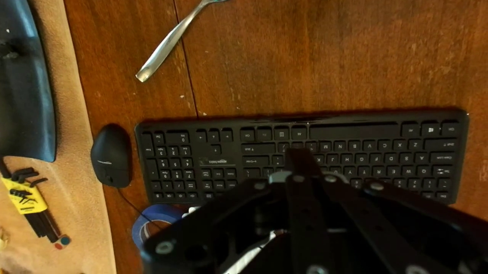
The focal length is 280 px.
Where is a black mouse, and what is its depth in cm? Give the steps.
Pixel: (111, 155)
Edges: (111, 123), (111, 186)
Size in pixels = 186 - 123 = 63 px
Real size: about 10.3 cm
Depth = focal length * real size / size in pixels = 280 * 10.3 / 63 = 45.8 cm
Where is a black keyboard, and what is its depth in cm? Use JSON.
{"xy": [224, 161], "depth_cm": 41.3}
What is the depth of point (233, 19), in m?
0.350
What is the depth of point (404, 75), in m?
0.352
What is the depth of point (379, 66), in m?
0.351
